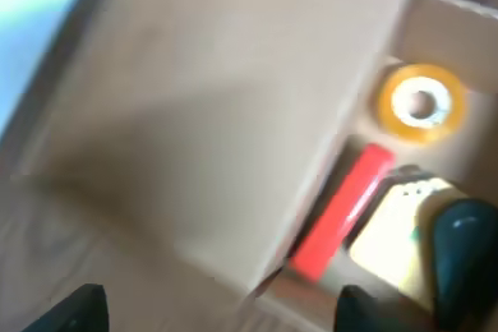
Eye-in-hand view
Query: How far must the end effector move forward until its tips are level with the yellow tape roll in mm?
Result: approximately 213 millimeters
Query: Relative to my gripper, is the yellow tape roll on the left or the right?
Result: right
